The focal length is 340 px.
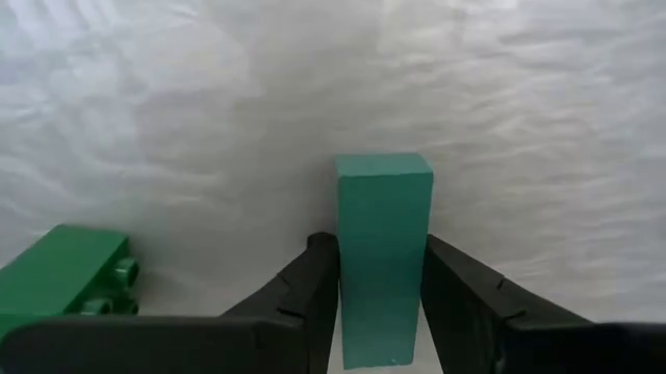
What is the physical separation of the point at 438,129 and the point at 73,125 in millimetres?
100

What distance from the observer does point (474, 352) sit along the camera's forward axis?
0.07 metres

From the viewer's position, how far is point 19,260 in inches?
3.40

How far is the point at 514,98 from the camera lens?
95 millimetres

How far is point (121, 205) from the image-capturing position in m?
0.10

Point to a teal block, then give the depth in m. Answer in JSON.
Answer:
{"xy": [382, 244], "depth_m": 0.090}

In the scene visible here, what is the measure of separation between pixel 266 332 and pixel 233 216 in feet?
0.23

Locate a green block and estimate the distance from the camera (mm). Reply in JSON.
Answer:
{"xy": [67, 275], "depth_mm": 84}

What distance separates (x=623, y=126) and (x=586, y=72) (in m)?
0.02

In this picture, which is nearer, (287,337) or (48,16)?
(287,337)

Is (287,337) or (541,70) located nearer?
(287,337)

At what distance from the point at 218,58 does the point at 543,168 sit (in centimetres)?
10.2

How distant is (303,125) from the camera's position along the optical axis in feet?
0.31

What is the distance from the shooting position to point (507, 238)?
0.12 m

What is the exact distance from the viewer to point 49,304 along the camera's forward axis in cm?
7.7

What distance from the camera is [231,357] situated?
0.04m

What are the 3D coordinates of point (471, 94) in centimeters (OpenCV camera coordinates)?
(3.8, -2.7, 9.4)

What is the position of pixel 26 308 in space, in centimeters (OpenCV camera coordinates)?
(-6.9, 2.6, 7.4)

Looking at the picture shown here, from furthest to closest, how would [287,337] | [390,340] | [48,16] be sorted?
[390,340]
[48,16]
[287,337]
